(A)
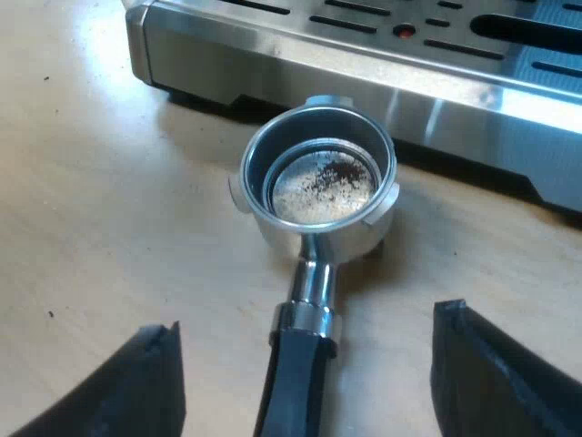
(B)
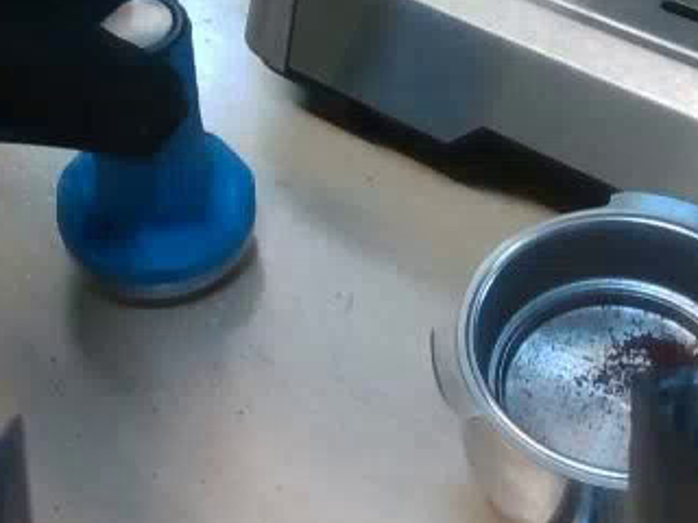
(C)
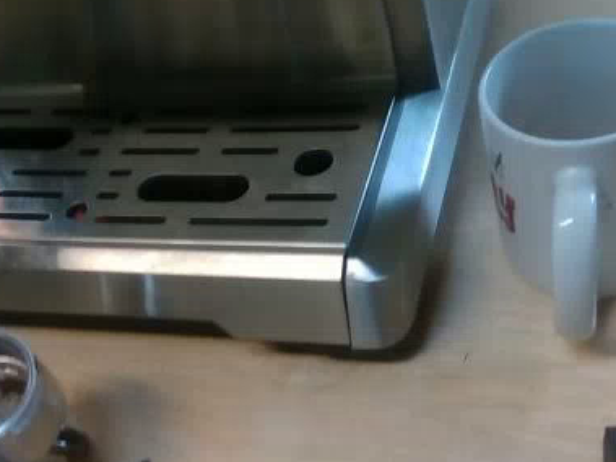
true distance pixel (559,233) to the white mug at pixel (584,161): 3.2 centimeters.
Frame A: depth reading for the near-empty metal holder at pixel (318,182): 22.8 centimeters.
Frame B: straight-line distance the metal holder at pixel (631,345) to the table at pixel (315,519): 8.0 centimeters.
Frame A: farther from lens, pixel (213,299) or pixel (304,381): Pixel (213,299).
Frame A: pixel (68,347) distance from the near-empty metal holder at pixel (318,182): 13.4 centimeters.
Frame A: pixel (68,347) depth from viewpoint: 25.0 centimeters.
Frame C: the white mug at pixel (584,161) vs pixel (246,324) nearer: The white mug at pixel (584,161).
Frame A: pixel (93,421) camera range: 7.5 centimeters.
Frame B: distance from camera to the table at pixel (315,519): 29.0 centimeters.
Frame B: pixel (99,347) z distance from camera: 32.6 centimeters.
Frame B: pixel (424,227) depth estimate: 35.1 centimeters.
